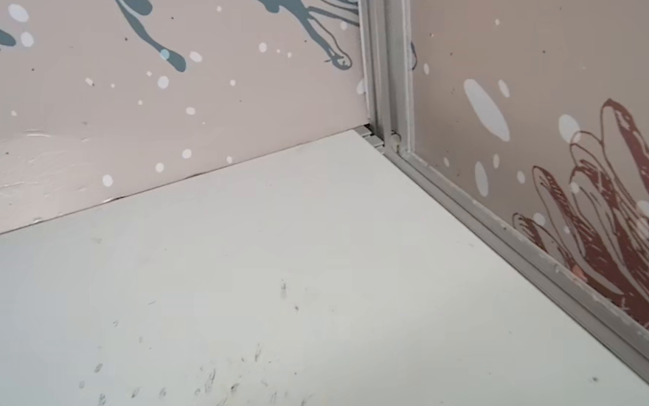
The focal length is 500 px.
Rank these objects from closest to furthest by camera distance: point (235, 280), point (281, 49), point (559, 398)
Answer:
point (559, 398), point (235, 280), point (281, 49)

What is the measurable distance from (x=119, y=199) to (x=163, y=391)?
0.239 m

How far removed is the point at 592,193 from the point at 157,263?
318 mm

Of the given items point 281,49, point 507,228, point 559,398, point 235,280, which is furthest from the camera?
point 281,49

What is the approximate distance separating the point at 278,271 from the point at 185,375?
0.321 feet

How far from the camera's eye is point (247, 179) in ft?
1.570

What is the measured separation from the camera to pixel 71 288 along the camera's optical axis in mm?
360

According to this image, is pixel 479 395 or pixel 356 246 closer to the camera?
pixel 479 395

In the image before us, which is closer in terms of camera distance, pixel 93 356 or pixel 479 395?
pixel 479 395

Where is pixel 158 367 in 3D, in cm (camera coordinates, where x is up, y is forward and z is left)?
(-9.0, 29.0, 9.8)

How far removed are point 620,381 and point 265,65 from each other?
0.393 metres

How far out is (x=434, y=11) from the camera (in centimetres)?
46.0

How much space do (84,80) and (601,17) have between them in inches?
16.23

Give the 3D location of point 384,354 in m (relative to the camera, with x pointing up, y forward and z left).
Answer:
(-0.082, 0.285, -0.035)

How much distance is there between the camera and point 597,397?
0.252 meters

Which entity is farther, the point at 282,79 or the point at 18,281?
the point at 282,79

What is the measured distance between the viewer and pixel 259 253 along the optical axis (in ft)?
1.236

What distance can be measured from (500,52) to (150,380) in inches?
13.06

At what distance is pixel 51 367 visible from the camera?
297 mm

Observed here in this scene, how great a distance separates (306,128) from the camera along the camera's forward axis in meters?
0.550

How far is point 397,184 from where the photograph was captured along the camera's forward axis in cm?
44.6

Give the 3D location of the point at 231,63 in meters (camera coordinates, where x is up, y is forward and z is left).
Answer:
(0.128, 0.493, 0.092)

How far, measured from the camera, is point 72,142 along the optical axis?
1.518 feet
